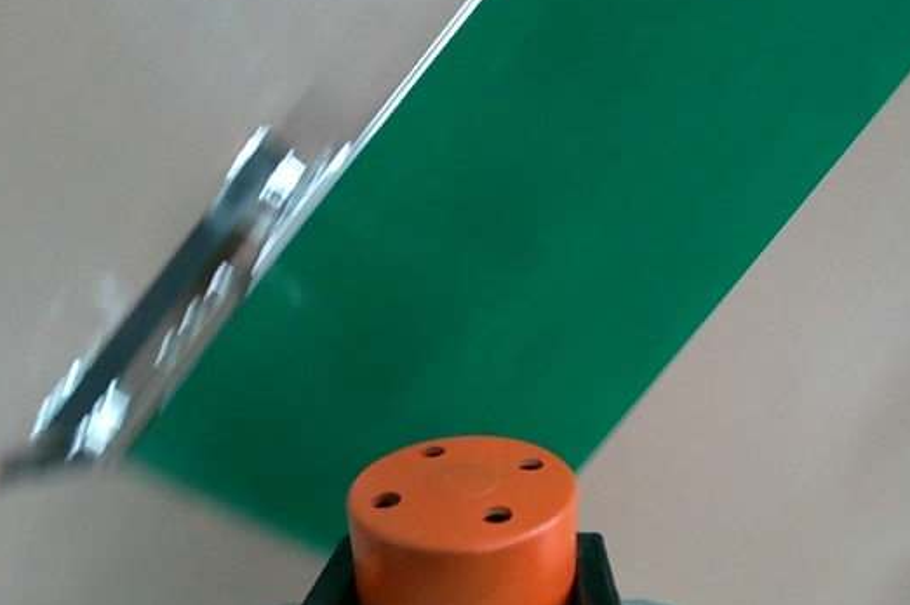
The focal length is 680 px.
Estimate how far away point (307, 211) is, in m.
0.221
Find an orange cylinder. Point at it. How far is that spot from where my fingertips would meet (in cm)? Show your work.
Where the fingertips would meet: pixel (473, 569), depth ~ 16.4 cm
Orange cylinder: pixel (461, 520), depth ~ 12.1 cm
Ahead = object depth - fingertip depth = 12.1 - 16.4 = -4.3 cm
Right of the fingertips ~ 0.1 cm
Down from the fingertips ~ -2.5 cm
Distance = sqrt(ahead**2 + right**2 + down**2) = sqrt((-4.3)**2 + 0.1**2 + (-2.5)**2) = 5.0 cm
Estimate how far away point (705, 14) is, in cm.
23.9
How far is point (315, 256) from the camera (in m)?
0.226
